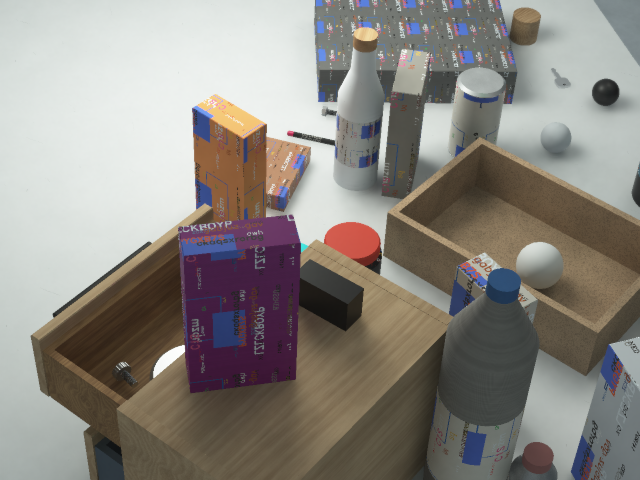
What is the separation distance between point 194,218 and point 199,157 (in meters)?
0.24

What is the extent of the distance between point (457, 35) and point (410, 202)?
40.5 cm

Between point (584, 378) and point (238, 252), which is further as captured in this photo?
point (584, 378)

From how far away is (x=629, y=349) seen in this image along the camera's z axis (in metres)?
1.21

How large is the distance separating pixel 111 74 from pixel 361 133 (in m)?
0.45

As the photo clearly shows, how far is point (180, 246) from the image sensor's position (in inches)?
40.89

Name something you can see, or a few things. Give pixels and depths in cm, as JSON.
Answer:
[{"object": "bottle", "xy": [482, 385], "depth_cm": 116.0}, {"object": "block", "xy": [330, 295], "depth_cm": 118.2}]

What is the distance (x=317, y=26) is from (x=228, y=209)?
0.41m

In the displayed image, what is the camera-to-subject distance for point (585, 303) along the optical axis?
5.039 feet

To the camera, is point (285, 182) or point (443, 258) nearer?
point (443, 258)

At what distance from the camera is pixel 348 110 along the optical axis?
62.58 inches

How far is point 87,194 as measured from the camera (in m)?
1.65

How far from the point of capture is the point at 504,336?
113.7cm

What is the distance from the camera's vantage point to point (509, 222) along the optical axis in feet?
5.37

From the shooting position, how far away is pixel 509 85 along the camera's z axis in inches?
71.09

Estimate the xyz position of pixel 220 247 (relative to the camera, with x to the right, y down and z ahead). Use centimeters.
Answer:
(-8.2, 0.6, 102.5)

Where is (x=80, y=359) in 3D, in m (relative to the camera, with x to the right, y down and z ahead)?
(-0.241, 0.120, 1.254)

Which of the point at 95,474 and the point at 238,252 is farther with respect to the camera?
the point at 95,474
